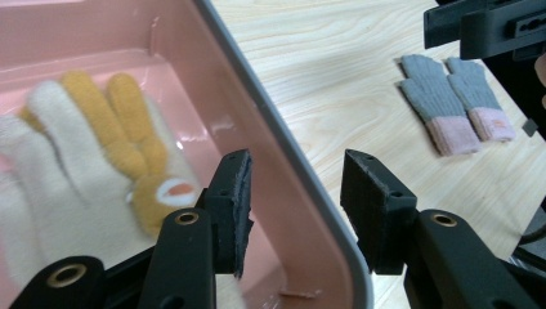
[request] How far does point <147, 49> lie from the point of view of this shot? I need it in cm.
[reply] Maybe 24.3 cm.
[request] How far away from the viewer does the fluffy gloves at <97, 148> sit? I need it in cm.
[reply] The camera is 17.1 cm from the fluffy gloves at <97, 148>.
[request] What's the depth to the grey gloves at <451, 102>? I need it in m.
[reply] Its depth is about 0.394 m.
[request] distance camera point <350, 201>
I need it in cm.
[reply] Estimated at 9.5 cm.
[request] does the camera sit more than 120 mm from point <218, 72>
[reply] Yep
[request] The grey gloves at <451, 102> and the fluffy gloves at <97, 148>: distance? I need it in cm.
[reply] I get 43.0 cm.
